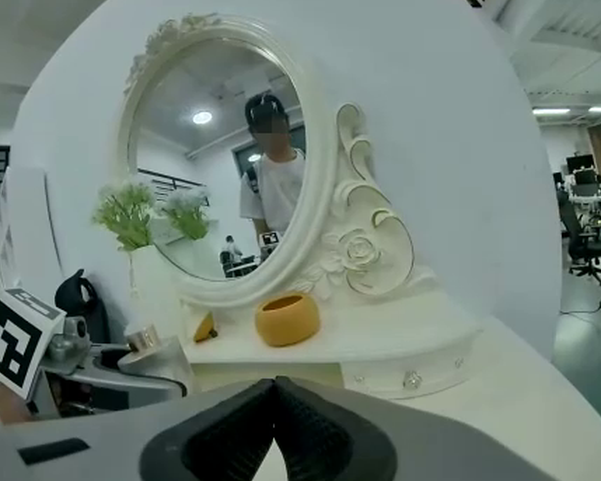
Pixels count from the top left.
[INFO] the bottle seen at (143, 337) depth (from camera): 15.3 cm
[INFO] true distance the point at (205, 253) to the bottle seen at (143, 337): 36.6 cm
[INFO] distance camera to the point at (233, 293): 37.8 cm
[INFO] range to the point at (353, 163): 32.4 cm
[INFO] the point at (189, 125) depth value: 44.5 cm
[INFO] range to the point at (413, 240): 32.8 cm
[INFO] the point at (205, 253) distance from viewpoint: 50.1 cm
